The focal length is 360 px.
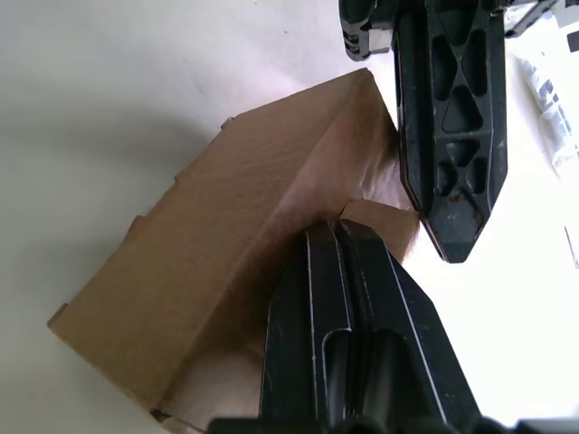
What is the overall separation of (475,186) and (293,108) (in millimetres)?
58

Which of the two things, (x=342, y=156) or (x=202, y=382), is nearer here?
(x=202, y=382)

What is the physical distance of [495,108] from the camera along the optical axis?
3.66 inches

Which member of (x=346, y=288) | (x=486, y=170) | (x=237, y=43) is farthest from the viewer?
(x=237, y=43)

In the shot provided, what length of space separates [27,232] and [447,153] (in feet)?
0.38

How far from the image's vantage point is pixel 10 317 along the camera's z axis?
8.7 centimetres

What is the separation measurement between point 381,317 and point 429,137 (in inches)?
2.27

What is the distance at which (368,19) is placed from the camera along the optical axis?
10.1 cm

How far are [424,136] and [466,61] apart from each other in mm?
22

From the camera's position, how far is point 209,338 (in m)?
0.07

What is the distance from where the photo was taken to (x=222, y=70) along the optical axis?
0.476 ft

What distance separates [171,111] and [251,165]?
0.05 m

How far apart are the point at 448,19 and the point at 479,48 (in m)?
0.01

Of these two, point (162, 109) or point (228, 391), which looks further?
point (162, 109)

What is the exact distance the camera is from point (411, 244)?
0.343ft

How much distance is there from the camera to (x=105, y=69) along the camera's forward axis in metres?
0.12

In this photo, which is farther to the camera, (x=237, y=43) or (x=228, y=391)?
(x=237, y=43)

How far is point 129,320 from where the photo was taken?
0.251 ft

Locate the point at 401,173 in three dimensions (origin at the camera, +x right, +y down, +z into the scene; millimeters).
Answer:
(33, -12, 102)

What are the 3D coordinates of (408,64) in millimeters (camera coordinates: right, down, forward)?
(33, -42, 96)

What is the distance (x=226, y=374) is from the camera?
74 millimetres

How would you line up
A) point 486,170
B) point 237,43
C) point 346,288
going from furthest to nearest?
point 237,43
point 486,170
point 346,288

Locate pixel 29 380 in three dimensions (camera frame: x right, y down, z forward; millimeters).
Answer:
(-66, 42, 89)
